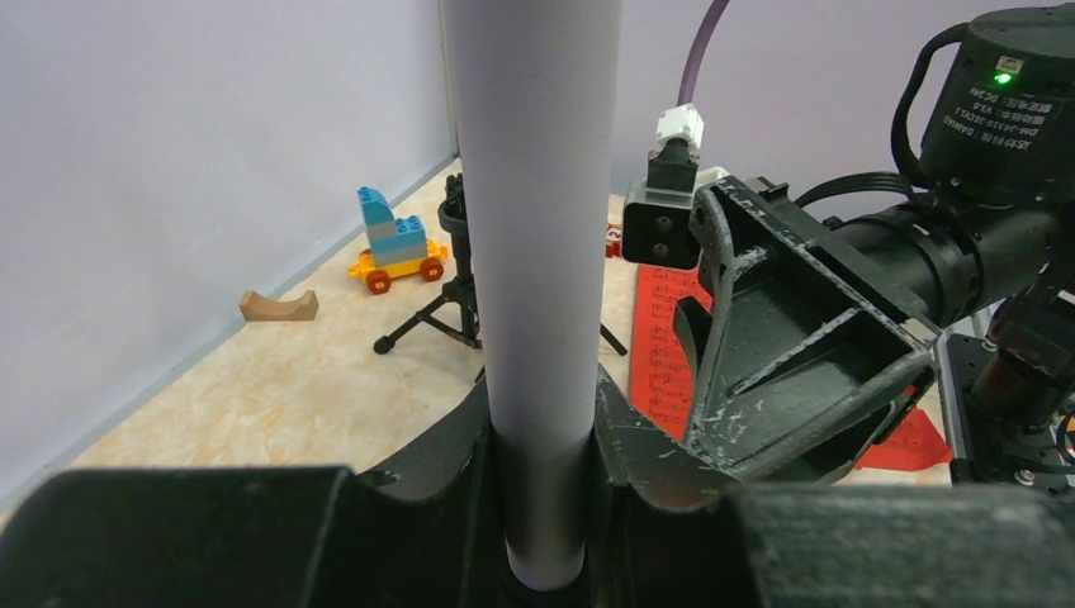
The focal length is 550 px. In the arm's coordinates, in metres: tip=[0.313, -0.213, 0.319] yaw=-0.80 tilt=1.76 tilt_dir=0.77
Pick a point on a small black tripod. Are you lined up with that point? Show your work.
Small black tripod: at (457, 291)
Spot straight below the gripper: below the image
Error right in the image ~ -0.091 m
Error up in the image ~ 0.305 m
Image right, in the arm's axes = (cos(yaw), sin(yaw)) = (cos(-0.80), sin(-0.80)) = (0.697, -0.717)
Image up, in the arm's axes = (-sin(yaw), cos(yaw)) = (0.717, 0.697)
Move = error right * image right + error up * image up = -0.091 * (0.697, -0.717) + 0.305 * (0.717, 0.697) = (0.155, 0.278) m
New position = tip + move = (0.313, -0.213) + (0.155, 0.278) = (0.468, 0.065) m
Distance to move = sqrt(0.155**2 + 0.278**2) = 0.318 m
Lined up (within 0.02 m)? 0.318 >= 0.02, so no
